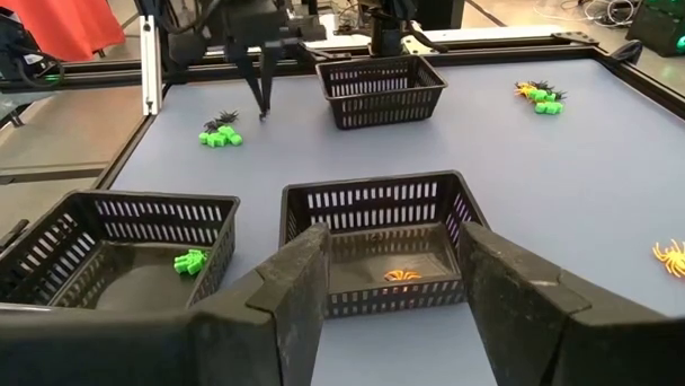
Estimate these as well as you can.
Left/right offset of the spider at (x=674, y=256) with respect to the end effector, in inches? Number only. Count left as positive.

-10.0

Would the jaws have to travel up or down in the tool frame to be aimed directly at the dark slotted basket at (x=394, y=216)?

down

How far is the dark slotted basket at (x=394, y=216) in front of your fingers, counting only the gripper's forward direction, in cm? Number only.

20.8

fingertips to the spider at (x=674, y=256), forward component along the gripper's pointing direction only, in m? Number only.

0.171

